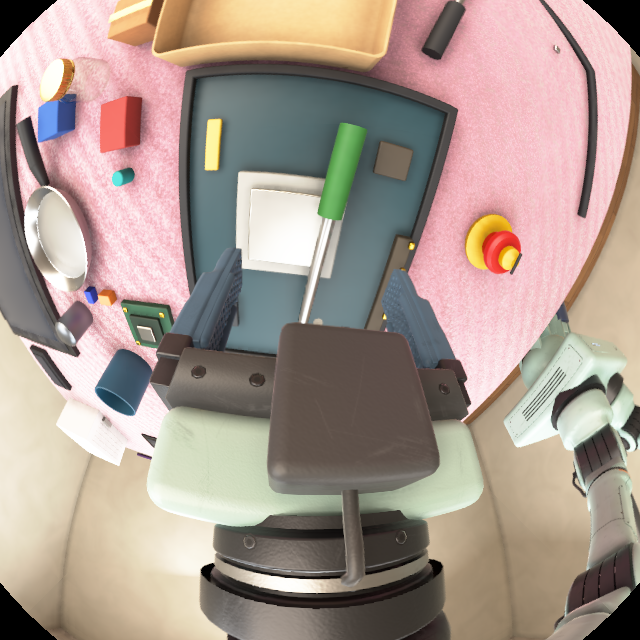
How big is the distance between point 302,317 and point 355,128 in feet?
0.617

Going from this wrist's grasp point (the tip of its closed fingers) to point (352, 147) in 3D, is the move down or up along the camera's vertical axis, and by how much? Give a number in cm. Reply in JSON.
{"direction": "up", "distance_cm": 10.0}

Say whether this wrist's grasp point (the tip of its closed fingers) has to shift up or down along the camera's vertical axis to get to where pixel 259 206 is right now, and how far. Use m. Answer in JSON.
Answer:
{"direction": "up", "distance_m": 0.072}

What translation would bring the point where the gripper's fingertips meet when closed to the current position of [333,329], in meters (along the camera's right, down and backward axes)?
(0.005, 0.030, 0.099)

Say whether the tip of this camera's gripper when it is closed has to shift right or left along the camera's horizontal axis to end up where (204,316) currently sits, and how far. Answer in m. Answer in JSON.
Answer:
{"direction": "left", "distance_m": 0.046}

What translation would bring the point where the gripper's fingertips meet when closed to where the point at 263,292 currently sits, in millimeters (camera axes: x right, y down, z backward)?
(-62, -3, -122)

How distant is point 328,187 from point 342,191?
0.038 ft

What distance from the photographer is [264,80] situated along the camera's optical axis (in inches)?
5.40

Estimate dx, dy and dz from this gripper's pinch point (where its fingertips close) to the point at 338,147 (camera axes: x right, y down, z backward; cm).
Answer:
(1.6, -10.2, -0.1)

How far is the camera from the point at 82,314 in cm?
28.3

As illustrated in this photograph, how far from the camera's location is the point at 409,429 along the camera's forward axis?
0.134ft

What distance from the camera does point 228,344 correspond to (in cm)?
33.2

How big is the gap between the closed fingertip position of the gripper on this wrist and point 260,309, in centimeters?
15.5

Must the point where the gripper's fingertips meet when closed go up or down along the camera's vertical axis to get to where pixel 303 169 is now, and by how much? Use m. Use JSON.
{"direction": "up", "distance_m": 0.106}

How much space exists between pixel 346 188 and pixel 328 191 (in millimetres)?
14

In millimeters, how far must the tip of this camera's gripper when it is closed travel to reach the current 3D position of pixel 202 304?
78

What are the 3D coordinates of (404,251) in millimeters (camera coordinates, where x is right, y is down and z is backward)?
(85, -69, -235)

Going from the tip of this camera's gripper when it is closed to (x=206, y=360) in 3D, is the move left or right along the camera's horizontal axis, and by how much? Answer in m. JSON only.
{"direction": "left", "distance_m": 0.032}

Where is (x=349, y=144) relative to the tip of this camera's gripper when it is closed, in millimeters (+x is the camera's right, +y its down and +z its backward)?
(24, -102, 3)

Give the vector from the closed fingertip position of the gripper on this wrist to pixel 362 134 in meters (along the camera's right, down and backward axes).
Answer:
(0.034, -0.110, 0.007)
